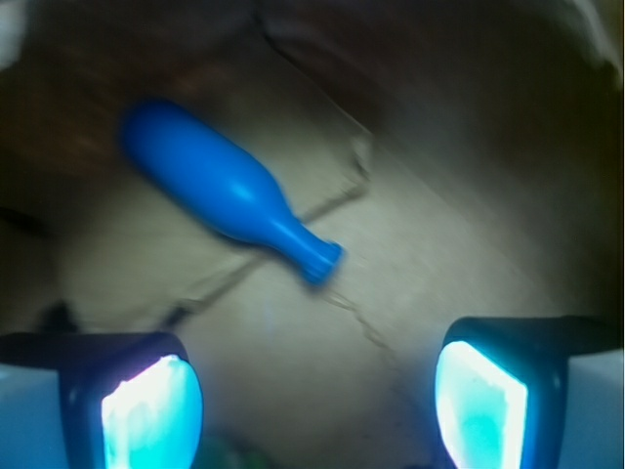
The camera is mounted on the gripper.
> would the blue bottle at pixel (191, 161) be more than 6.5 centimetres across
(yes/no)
no
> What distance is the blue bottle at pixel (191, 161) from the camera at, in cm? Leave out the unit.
12.7
